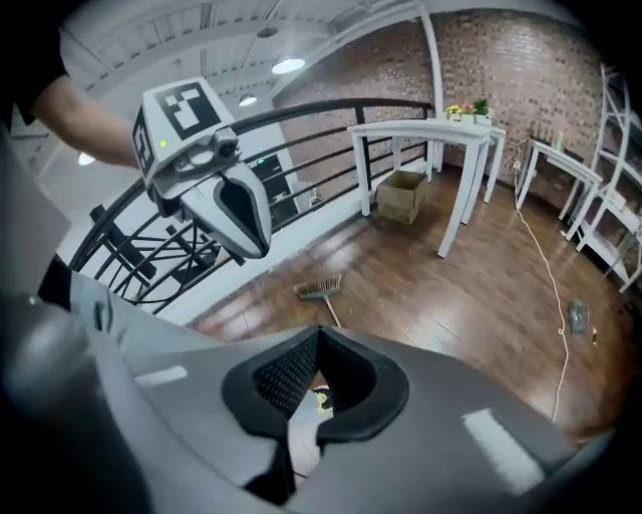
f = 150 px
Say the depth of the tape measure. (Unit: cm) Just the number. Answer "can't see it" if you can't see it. can't see it
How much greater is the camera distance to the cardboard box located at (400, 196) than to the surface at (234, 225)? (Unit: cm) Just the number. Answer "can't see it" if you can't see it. 81.5
